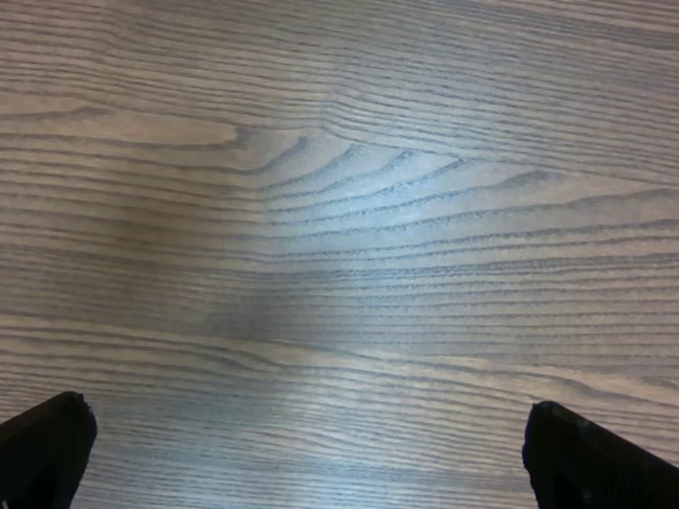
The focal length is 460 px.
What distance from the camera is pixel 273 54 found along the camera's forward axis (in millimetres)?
258

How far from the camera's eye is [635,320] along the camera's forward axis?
29.9 cm

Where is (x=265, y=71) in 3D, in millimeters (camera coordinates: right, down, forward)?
(-42, -104, 258)

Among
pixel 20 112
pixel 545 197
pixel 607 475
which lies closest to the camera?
pixel 607 475

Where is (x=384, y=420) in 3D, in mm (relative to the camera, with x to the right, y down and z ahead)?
(27, 101, 282)

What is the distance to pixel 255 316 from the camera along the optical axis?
0.267m

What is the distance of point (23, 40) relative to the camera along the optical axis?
24.0 cm

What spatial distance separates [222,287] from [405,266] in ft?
0.355

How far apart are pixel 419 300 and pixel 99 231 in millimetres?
190

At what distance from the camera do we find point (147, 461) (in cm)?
26.4

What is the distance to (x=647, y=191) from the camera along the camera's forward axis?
0.964 ft

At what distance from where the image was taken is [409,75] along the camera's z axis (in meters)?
0.269

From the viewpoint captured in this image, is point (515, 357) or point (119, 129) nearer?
point (119, 129)

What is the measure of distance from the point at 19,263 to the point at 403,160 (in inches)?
8.98

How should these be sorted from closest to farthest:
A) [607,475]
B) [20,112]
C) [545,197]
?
[607,475] < [20,112] < [545,197]

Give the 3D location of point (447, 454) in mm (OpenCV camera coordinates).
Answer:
(67, 124, 289)

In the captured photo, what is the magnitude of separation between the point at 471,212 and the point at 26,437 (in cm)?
25.2

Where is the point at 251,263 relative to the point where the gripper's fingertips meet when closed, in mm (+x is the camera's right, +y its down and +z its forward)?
(-44, -29, 170)

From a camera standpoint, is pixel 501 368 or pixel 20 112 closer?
pixel 20 112

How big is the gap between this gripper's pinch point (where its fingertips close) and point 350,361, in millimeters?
184

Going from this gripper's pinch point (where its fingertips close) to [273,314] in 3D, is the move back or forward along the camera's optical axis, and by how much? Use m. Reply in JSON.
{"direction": "forward", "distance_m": 0.173}

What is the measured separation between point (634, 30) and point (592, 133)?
0.218ft

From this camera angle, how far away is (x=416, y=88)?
0.271m

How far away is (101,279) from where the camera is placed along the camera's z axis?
0.254 metres

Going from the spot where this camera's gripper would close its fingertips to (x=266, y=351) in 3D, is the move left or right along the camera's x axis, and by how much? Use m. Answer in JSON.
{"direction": "left", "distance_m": 0.036}

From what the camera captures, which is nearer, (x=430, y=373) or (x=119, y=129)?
(x=119, y=129)

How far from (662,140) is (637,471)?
29.1 cm
